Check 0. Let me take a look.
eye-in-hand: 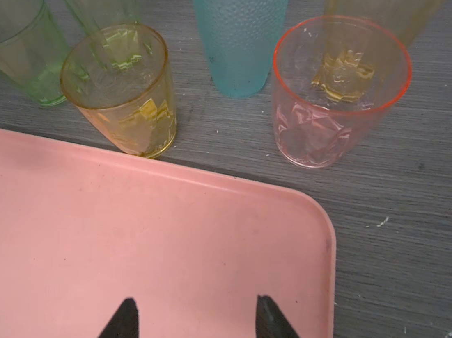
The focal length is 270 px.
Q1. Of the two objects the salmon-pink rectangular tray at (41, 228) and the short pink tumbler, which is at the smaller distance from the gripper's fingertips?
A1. the short pink tumbler

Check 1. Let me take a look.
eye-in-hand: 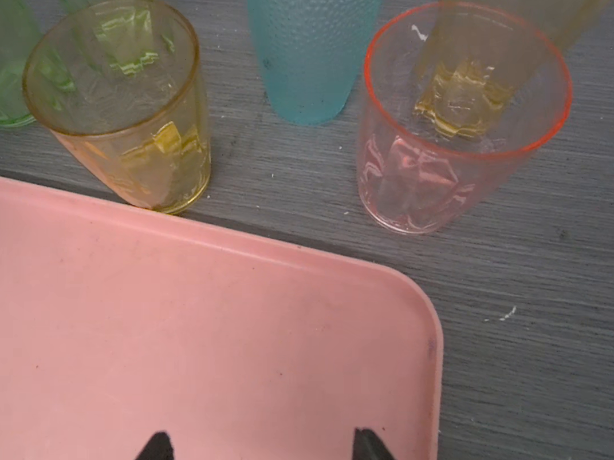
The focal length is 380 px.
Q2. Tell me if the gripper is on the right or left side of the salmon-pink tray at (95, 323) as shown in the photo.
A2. right

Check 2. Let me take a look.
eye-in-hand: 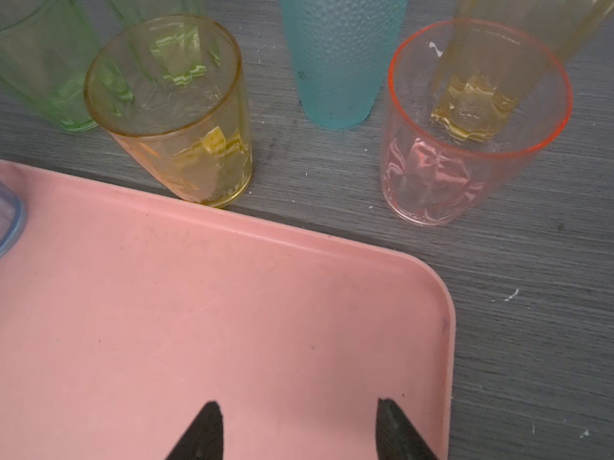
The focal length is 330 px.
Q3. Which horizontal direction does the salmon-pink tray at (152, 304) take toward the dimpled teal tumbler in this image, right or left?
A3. right

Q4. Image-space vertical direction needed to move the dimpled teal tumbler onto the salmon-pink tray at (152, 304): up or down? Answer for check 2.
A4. down

